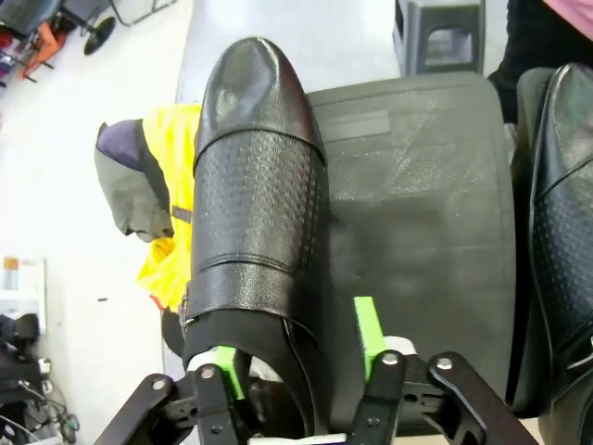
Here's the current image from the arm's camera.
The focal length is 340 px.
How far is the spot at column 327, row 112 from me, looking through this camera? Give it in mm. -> It's 204 millimetres away.
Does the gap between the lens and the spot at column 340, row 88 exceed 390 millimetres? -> No
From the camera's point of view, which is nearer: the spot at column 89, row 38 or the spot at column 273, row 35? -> The spot at column 273, row 35, it seems.
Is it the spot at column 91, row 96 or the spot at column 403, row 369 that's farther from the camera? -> The spot at column 91, row 96 is further away.
